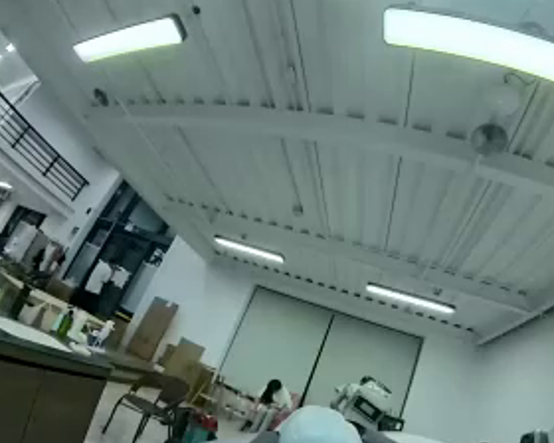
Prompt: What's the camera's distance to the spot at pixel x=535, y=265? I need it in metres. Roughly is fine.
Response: approx. 2.33 m

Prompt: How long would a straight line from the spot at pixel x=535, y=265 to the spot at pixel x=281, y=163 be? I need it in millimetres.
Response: approx. 2783 mm

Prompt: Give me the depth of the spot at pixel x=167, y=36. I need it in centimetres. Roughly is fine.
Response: approx. 182 cm

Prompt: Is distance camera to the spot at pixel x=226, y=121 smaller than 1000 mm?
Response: no

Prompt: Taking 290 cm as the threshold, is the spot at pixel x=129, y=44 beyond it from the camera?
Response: no

